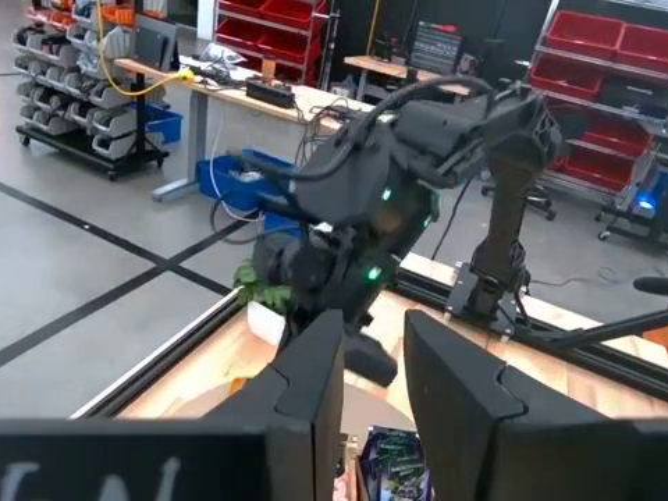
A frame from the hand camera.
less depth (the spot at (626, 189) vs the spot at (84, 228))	the spot at (84, 228)
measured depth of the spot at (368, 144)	0.31 m
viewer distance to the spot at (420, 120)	0.35 m
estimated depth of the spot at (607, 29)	3.73 m
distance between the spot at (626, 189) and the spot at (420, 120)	4.06 m
